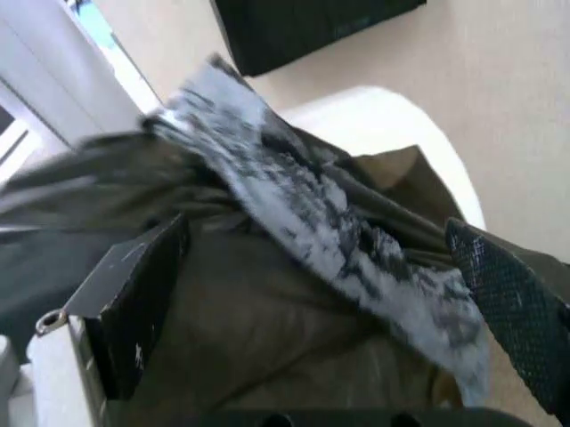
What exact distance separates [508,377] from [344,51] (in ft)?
1.489

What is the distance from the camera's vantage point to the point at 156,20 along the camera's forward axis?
22.00 inches

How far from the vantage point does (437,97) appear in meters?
0.363

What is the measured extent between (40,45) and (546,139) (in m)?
1.488

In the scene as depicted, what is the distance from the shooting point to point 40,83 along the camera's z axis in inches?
42.63

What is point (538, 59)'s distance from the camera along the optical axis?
0.923 feet

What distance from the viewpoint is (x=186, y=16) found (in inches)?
20.08

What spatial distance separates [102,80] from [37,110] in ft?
0.820

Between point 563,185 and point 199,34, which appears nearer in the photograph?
point 563,185

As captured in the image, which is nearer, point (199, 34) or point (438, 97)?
point (438, 97)

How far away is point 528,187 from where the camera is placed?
1.233 feet

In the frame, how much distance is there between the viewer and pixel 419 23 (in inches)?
12.59

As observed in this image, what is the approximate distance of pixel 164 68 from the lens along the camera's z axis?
65.6 cm

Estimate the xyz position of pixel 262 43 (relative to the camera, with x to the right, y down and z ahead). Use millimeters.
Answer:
(-24, -159, 356)

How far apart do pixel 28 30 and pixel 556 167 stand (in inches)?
60.02

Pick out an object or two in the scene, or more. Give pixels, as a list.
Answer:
- trash bin (378, 112)

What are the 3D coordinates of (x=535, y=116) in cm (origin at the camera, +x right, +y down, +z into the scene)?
(28.3, -8.1, 31.6)

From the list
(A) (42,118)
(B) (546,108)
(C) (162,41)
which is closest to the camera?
(B) (546,108)
